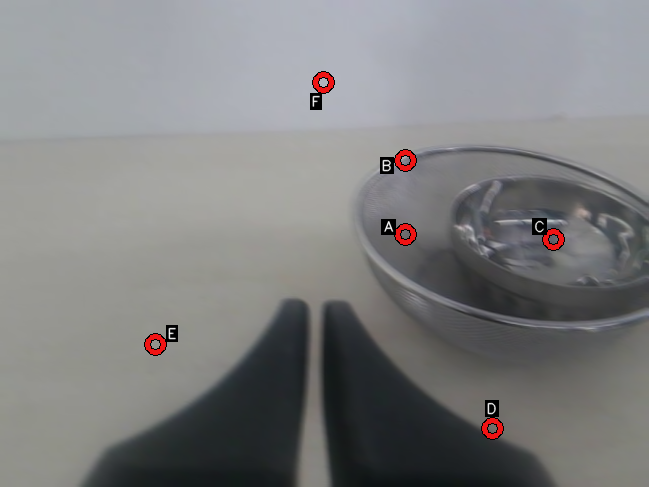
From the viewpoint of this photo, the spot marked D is 305 mm away.
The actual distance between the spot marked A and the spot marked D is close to 173 mm.
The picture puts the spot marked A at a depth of 432 mm.
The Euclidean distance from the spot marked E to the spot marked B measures 251 mm.
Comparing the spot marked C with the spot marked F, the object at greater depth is the spot marked F.
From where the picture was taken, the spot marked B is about 435 mm away.
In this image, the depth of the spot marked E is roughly 371 mm.
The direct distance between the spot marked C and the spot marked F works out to 384 mm.
